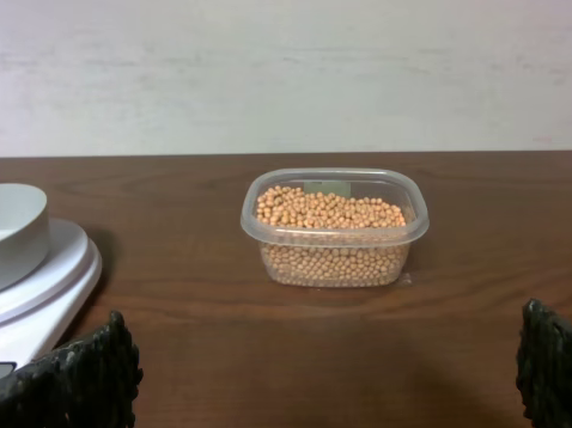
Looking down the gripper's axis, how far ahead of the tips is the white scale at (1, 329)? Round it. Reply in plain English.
Approx. 15 centimeters.

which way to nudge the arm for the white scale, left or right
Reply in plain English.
Left, judging by the image.

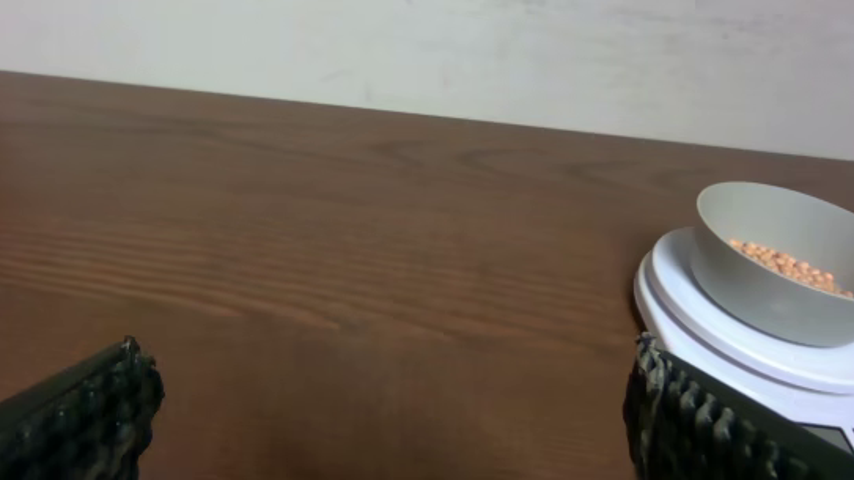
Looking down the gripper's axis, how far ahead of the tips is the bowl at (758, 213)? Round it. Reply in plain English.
Approx. 24 centimeters.

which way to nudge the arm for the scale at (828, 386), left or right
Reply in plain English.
Right, judging by the image.

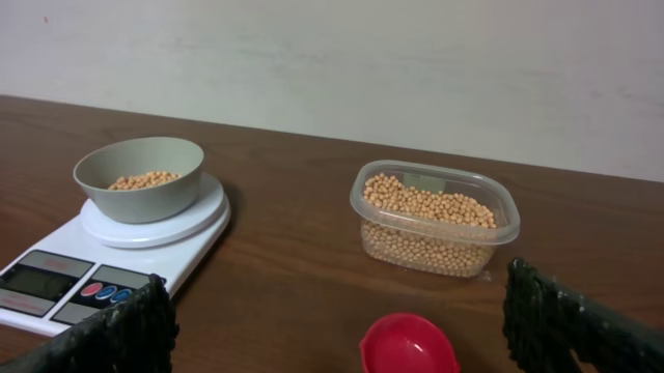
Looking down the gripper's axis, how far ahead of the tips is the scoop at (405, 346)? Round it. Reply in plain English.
Approx. 11 centimeters.

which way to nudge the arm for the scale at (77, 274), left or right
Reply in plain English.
Left, judging by the image.

